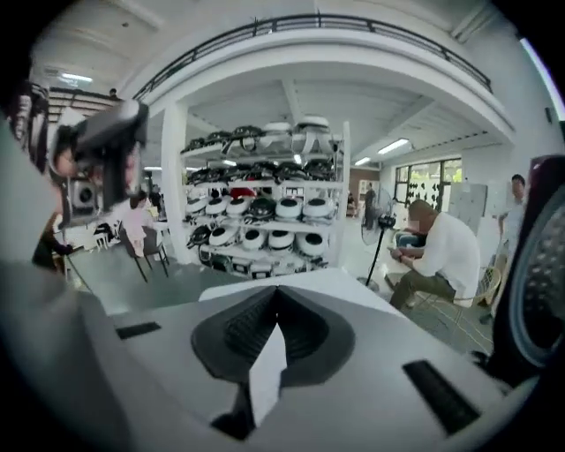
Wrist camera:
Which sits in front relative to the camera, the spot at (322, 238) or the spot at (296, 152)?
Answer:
the spot at (296, 152)
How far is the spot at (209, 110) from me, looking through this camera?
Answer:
187 centimetres
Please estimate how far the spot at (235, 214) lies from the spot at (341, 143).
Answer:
129 centimetres
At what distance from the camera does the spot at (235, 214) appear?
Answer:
147 centimetres
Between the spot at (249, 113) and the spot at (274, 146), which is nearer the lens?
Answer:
the spot at (274, 146)
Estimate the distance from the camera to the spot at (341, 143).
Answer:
99 centimetres
